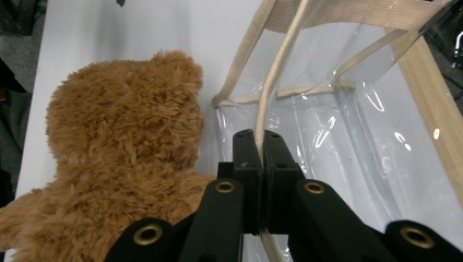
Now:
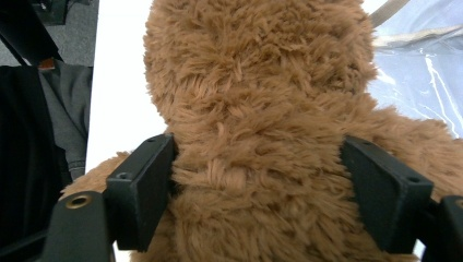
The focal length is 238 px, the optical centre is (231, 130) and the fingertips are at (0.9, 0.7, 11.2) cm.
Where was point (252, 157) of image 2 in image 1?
[80, 207]
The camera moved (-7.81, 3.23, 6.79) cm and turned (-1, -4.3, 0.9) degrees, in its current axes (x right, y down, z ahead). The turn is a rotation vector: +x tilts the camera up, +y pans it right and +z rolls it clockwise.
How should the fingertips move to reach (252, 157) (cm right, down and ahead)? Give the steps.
Same point in image 1: (80, 207)
Lens distortion: small
Corrected for the turn = (80, 207) rotated by (1, 4.3, -0.9) degrees = (106, 201)
Disparity in x = 106 − 252 = -146 px
Pixels from centre = 106 − 231 = -125 px
Depth = (focal length × move right − pixels from centre × move ahead) ÷ disparity = (238 × (-7.81) − (-125) × 6.79) ÷ (-146) = (-1858.78 − (-848.75)) ÷ (-146) = -1010.03 ÷ (-146) = 6.9 cm
Right of the camera = (x − centre x) × depth ÷ focal length = (252 − 231) × 6.9 ÷ 238 = 0.6 cm
Down from the camera = (y − centre y) × depth ÷ focal length = (157 − 130) × 6.9 ÷ 238 = 0.8 cm
Offset = (right, down, depth) − fingertips = (0.6, 0.8, 6.9) − (0.9, 0.7, 11.2) = (-0.3, 0.1, -4.3) cm
If I closed now, would that point be between the fingertips? maybe
